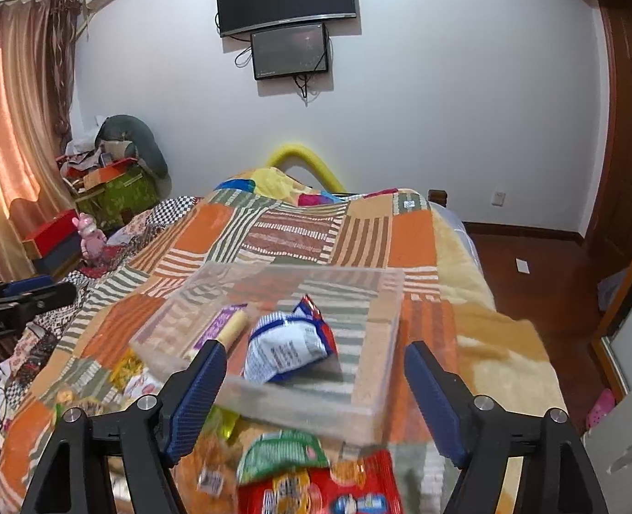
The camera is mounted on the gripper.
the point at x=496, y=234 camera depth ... 1.6m
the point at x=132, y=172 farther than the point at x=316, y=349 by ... 1.2m
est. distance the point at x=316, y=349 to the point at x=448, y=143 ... 1.5m
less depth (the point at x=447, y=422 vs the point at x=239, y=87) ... the point at x=447, y=422
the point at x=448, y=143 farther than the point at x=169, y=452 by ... 1.3m
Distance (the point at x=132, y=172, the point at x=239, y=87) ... 0.8m
